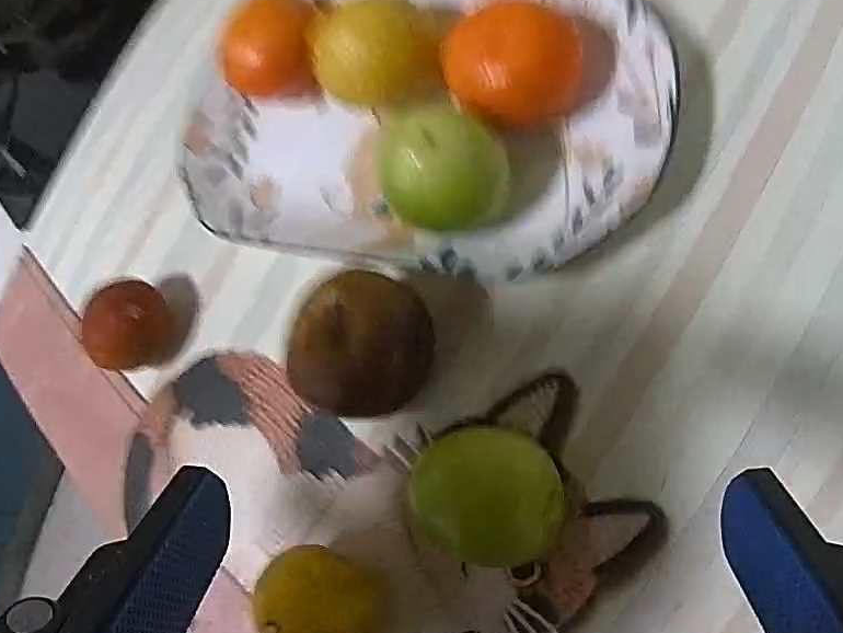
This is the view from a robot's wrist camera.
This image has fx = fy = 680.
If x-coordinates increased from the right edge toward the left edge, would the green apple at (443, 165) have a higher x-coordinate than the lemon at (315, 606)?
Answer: No.
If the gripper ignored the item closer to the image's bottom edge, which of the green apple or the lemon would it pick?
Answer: The green apple.
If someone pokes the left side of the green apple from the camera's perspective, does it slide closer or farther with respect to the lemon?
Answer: Farther.
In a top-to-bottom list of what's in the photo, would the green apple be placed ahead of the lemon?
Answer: Yes.
